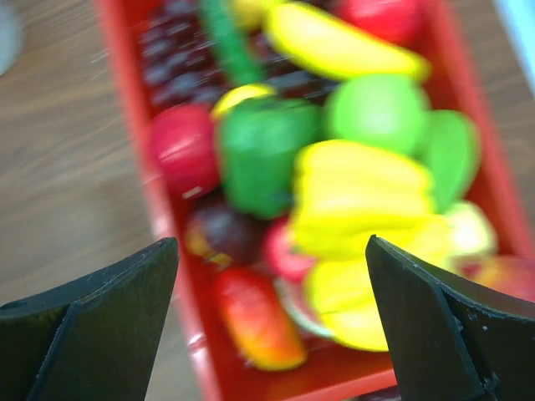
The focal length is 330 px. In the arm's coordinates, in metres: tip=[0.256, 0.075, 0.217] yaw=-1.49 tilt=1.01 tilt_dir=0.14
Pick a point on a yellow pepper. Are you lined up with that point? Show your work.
Yellow pepper: at (357, 191)
Spot straight below the gripper: (287, 246)
Offset right in the image: about 0.047 m
Offset up in the image: about 0.031 m
Image right, in the arm's axes = (cos(yaw), sin(yaw)) = (cos(-1.49), sin(-1.49)) = (0.081, -0.997)
Image up, in the arm's axes = (-sin(yaw), cos(yaw)) = (0.997, 0.081)
Move = offset right * image right + offset up * image up = 0.047 * (0.081, -0.997) + 0.031 * (0.997, 0.081) = (0.035, -0.044) m
Target = tip + move = (0.256, 0.075) + (0.035, -0.044) = (0.291, 0.031) m
Length of the move = sqrt(0.035^2 + (-0.044)^2) = 0.056 m
Lined up (within 0.02 m)? 0.056 >= 0.02, so no
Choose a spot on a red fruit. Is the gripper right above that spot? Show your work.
Red fruit: at (180, 142)
Spot straight below the gripper: (287, 246)
Offset right in the image: about -0.076 m
Offset up in the image: about 0.076 m
Image right, in the arm's axes = (cos(yaw), sin(yaw)) = (cos(-1.49), sin(-1.49)) = (0.081, -0.997)
Image up, in the arm's axes = (-sin(yaw), cos(yaw)) = (0.997, 0.081)
Move = offset right * image right + offset up * image up = -0.076 * (0.081, -0.997) + 0.076 * (0.997, 0.081) = (0.070, 0.082) m
Target = tip + move = (0.256, 0.075) + (0.070, 0.082) = (0.326, 0.157) m
Length of the move = sqrt(0.070^2 + 0.082^2) = 0.108 m
Lined up (within 0.02 m)? 0.108 >= 0.02, so no
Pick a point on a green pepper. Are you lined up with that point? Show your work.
Green pepper: at (264, 131)
Spot straight below the gripper: (287, 246)
Offset right in the image: about -0.012 m
Offset up in the image: about 0.077 m
Image right, in the arm's axes = (cos(yaw), sin(yaw)) = (cos(-1.49), sin(-1.49)) = (0.081, -0.997)
Image up, in the arm's axes = (-sin(yaw), cos(yaw)) = (0.997, 0.081)
Move = offset right * image right + offset up * image up = -0.012 * (0.081, -0.997) + 0.077 * (0.997, 0.081) = (0.076, 0.018) m
Target = tip + move = (0.256, 0.075) + (0.076, 0.018) = (0.332, 0.093) m
Length of the move = sqrt(0.076^2 + 0.018^2) = 0.078 m
Lined up (within 0.02 m)? 0.078 >= 0.02, so no
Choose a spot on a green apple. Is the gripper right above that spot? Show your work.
Green apple: at (379, 110)
Spot straight below the gripper: (287, 246)
Offset right in the image: about 0.069 m
Offset up in the image: about 0.096 m
Image right, in the arm's axes = (cos(yaw), sin(yaw)) = (cos(-1.49), sin(-1.49)) = (0.081, -0.997)
Image up, in the arm's axes = (-sin(yaw), cos(yaw)) = (0.997, 0.081)
Move = offset right * image right + offset up * image up = 0.069 * (0.081, -0.997) + 0.096 * (0.997, 0.081) = (0.101, -0.061) m
Target = tip + move = (0.256, 0.075) + (0.101, -0.061) = (0.357, 0.014) m
Length of the move = sqrt(0.101^2 + (-0.061)^2) = 0.118 m
Lined up (within 0.02 m)? 0.118 >= 0.02, so no
